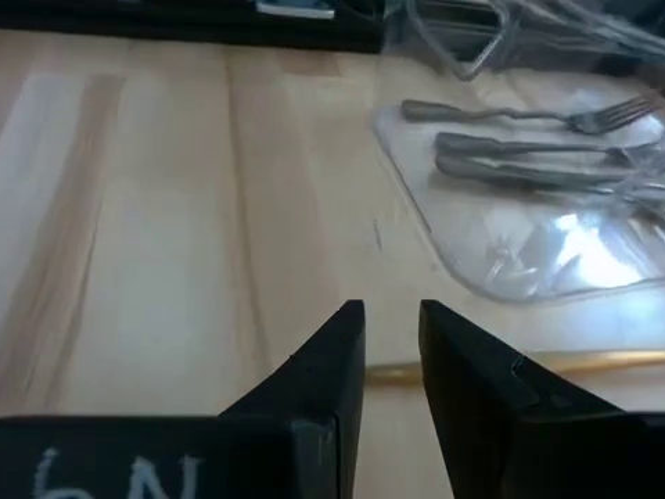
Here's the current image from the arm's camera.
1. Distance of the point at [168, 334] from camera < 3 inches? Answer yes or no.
no
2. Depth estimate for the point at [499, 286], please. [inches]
7.6 inches
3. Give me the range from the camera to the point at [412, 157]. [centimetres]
25.2 centimetres
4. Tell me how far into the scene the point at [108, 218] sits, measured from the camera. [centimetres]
18.9 centimetres
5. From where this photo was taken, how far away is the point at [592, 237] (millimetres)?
229 millimetres
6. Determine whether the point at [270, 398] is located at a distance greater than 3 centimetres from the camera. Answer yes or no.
yes
